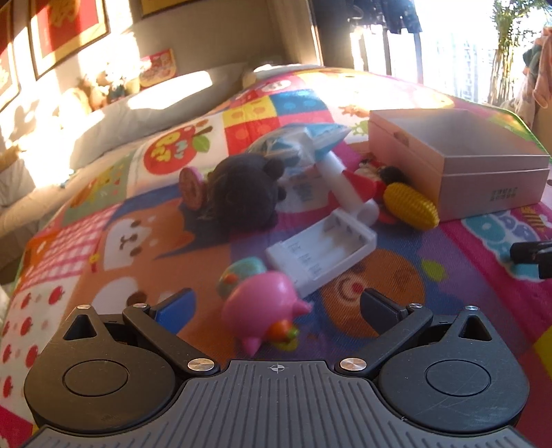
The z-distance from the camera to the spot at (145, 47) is 115.3 cm.
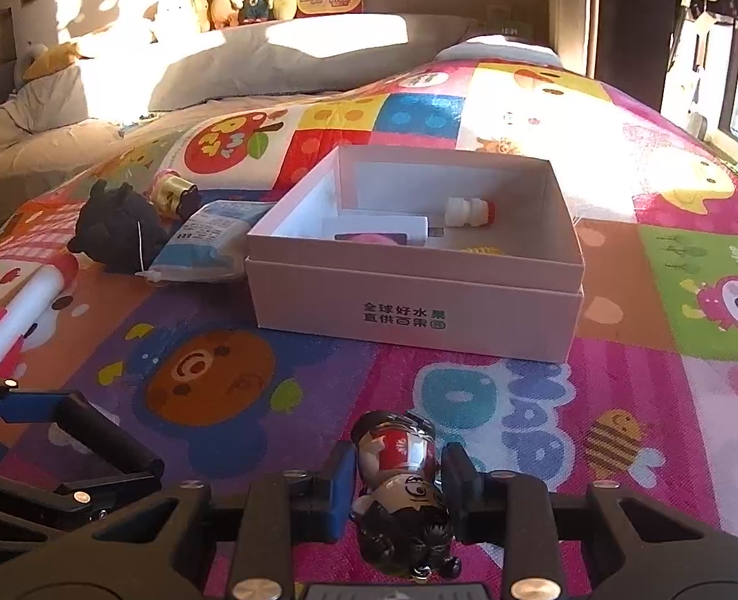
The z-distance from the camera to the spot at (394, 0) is 143.0 cm.
